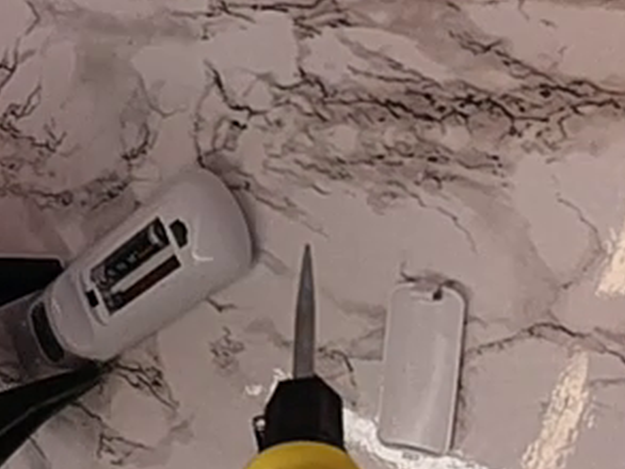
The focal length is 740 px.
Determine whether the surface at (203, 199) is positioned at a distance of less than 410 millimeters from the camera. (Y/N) Y.
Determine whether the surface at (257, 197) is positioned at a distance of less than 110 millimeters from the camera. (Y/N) N.
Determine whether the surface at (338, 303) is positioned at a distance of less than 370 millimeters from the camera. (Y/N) Y.
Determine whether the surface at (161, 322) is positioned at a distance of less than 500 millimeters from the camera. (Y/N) Y.
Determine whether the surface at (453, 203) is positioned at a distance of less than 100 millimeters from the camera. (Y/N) N.
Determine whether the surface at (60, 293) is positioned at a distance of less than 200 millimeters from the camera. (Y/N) N.
